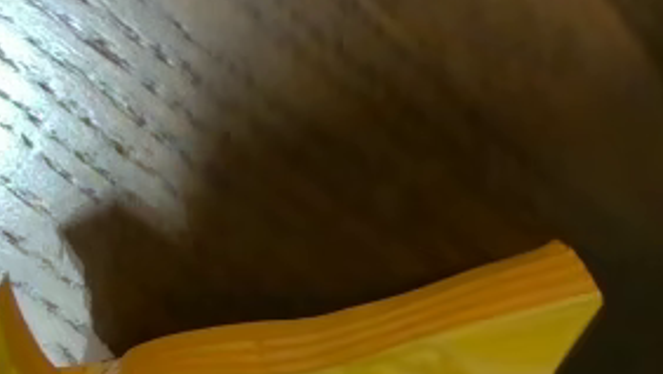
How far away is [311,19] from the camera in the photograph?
2.95 inches

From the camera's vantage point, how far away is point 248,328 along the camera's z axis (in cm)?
8.2

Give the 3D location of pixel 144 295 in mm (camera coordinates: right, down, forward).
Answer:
(-21, 12, 86)

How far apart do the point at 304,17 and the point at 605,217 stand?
0.127 ft

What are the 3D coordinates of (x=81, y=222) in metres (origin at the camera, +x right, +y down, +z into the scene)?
(-0.028, 0.004, 0.082)

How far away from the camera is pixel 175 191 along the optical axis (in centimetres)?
8.1

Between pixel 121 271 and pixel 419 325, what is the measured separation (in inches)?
1.33

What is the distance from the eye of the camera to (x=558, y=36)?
7.7 centimetres

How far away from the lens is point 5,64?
75 millimetres

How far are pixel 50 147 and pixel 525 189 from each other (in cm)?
5.0

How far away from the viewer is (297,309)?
87 mm

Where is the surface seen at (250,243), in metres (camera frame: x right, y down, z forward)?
(-0.009, 0.006, 0.084)

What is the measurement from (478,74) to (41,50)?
0.044 meters

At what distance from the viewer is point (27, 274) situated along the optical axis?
0.084 m

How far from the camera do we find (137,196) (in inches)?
3.20

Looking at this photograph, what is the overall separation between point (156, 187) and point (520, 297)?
0.039 meters

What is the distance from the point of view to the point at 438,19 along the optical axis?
0.248ft
